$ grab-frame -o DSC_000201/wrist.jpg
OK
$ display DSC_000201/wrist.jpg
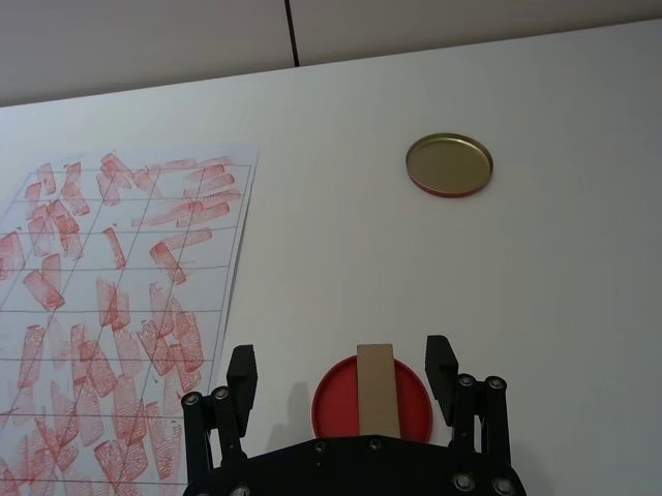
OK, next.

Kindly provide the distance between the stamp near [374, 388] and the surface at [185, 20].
~353 mm
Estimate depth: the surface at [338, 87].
~381 mm
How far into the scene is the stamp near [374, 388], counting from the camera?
~197 mm
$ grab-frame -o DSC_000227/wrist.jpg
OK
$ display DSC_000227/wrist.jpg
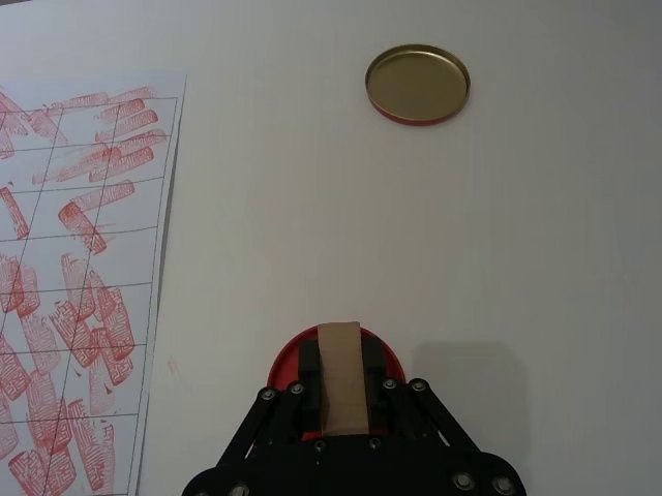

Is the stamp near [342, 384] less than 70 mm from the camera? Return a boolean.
false
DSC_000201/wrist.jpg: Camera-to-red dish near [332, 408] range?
~225 mm
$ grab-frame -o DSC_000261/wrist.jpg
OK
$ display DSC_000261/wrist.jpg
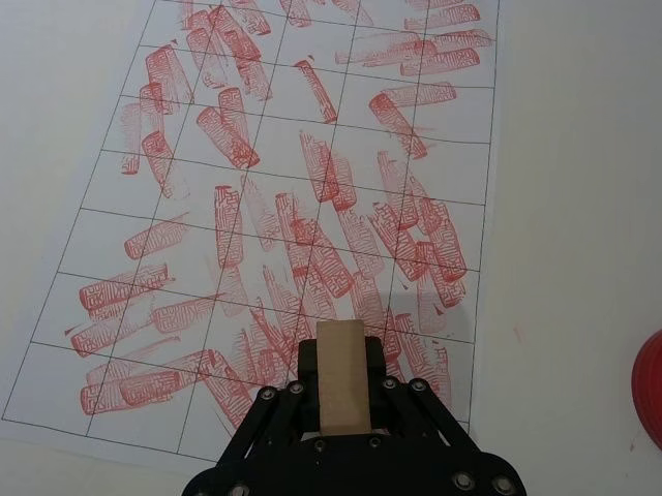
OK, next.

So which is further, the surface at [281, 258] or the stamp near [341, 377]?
the surface at [281, 258]
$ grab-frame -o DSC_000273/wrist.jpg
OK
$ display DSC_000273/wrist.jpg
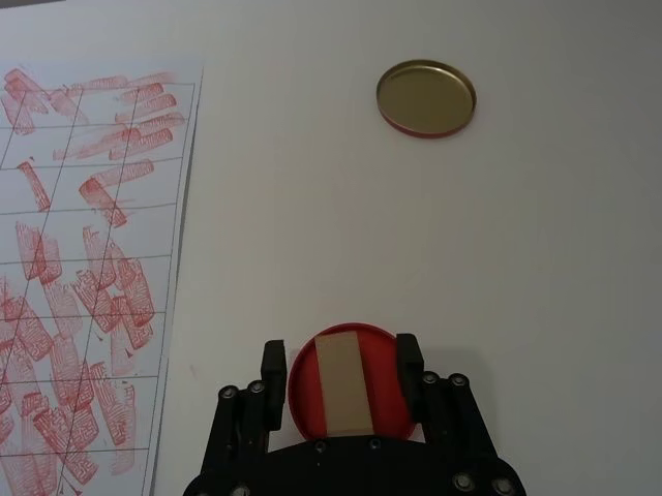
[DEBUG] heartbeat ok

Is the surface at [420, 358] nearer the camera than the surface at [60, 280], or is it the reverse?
the surface at [420, 358]
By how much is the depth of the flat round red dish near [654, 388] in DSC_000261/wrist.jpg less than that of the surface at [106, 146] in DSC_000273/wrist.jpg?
91 mm
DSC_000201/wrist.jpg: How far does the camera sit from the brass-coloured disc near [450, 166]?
~316 mm
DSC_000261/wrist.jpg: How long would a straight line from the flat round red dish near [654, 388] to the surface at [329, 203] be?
~162 mm
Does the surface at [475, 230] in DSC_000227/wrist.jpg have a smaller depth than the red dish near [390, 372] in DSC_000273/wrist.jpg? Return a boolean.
false
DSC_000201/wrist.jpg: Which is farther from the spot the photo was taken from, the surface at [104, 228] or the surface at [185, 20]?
the surface at [185, 20]
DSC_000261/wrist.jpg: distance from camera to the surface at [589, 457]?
~169 mm
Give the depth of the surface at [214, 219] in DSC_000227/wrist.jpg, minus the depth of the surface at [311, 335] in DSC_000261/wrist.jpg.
52 mm
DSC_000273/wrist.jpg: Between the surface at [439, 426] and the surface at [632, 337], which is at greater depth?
the surface at [632, 337]
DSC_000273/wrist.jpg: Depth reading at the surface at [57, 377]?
~205 mm
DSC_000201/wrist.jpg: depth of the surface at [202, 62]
~397 mm
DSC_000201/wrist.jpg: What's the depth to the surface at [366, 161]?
~328 mm
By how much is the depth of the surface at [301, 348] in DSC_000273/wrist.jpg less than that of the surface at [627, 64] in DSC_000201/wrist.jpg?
157 mm
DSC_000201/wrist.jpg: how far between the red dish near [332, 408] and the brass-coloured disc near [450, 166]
~200 mm
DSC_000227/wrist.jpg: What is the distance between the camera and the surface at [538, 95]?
~260 mm
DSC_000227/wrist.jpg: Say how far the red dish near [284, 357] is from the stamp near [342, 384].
~38 mm
